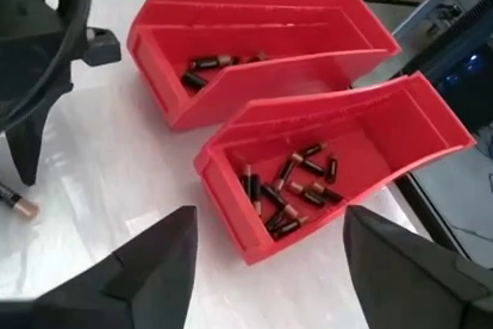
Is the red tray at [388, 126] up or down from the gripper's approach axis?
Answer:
down
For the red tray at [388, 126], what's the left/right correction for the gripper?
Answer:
17.8 centimetres right
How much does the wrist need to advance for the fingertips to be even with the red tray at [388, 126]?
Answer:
36.6 centimetres
